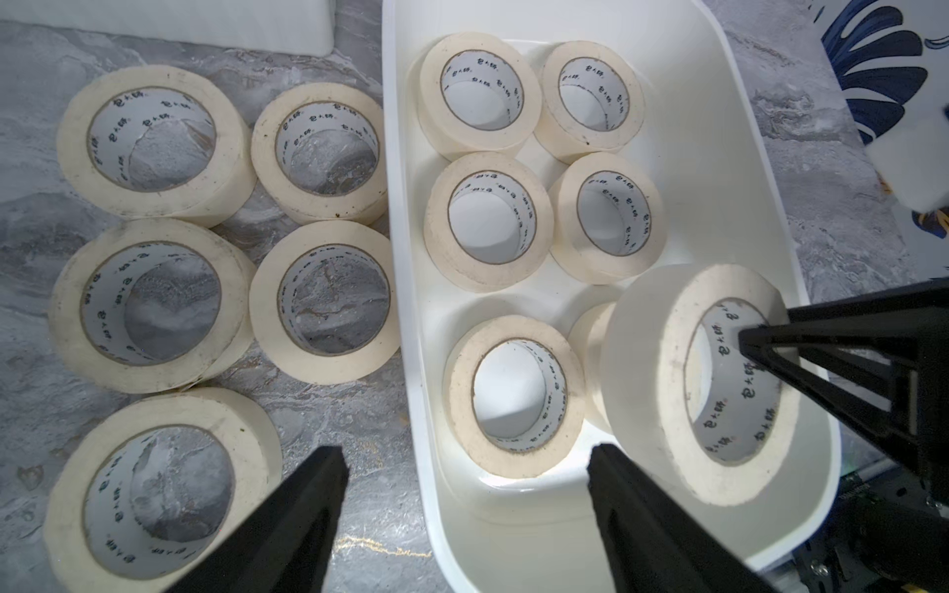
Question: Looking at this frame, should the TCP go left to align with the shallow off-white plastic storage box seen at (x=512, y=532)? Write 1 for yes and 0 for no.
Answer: 0

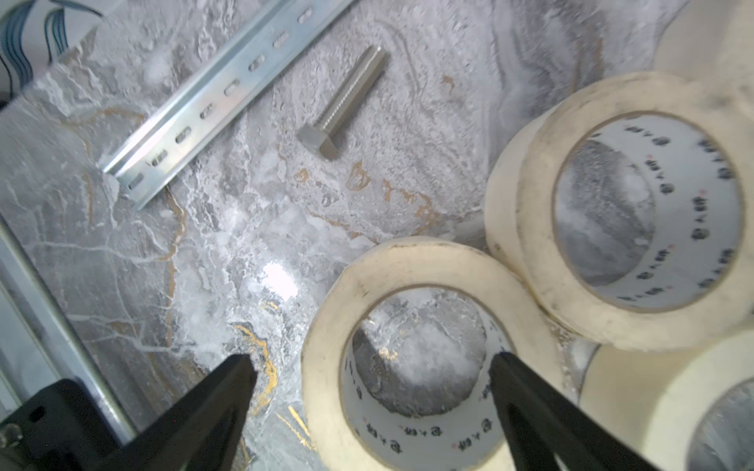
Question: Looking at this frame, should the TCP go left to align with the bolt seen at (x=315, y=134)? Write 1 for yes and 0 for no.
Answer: 1

